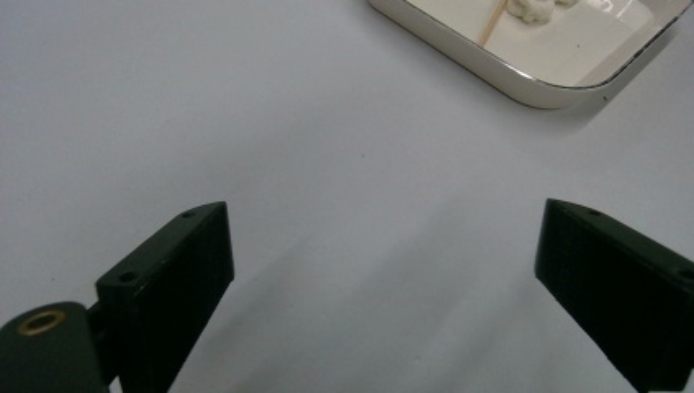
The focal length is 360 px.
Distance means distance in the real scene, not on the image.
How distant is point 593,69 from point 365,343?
7.14 inches

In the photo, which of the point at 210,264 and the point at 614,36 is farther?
the point at 614,36

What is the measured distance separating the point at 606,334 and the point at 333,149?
0.357 ft

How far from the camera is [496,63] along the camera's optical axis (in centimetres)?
15.8

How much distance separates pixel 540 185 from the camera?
146mm

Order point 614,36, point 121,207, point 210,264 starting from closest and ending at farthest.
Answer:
1. point 210,264
2. point 121,207
3. point 614,36

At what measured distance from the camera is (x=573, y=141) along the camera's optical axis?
0.159 metres

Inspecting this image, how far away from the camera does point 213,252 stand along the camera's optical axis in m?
0.086

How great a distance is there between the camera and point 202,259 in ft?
0.262

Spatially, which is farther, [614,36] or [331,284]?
[614,36]

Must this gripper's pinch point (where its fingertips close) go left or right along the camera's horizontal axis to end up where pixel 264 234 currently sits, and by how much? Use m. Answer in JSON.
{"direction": "left", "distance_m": 0.039}

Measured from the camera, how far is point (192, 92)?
6.42 inches

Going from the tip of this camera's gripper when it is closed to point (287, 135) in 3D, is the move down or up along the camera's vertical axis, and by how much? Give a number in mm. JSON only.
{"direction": "up", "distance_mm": 34}

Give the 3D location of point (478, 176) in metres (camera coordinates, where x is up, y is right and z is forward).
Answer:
(0.009, 0.054, 0.147)

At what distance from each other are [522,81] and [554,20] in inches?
3.30

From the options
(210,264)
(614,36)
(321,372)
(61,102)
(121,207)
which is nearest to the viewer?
(210,264)

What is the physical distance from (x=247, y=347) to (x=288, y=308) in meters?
0.017

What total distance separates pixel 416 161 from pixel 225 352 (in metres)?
0.100

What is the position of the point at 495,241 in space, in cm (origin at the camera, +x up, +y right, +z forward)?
(-1.7, 5.5, 13.1)

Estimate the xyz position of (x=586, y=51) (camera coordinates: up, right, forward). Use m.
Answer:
(0.079, 0.130, 0.191)

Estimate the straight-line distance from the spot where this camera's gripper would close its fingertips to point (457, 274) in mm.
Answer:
36

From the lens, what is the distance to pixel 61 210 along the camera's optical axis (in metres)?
0.128

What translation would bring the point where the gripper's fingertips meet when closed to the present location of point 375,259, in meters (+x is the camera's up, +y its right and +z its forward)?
(-0.015, 0.000, 0.012)

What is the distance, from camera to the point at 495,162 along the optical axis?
0.151 metres

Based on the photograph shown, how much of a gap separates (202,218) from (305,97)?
0.324ft

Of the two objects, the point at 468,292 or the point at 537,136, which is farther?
the point at 537,136

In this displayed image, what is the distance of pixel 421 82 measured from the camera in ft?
0.572
